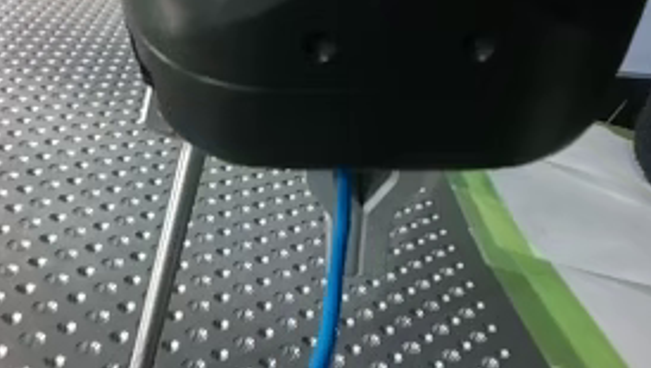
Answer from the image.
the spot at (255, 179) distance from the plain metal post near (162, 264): 8.6 in
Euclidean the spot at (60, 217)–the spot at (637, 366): 12.0 in
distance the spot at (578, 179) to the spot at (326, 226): 14.6 in
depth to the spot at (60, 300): 11.2 in
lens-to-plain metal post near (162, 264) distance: 8.9 in
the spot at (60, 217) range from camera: 13.4 in
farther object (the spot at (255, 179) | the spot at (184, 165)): The spot at (255, 179)
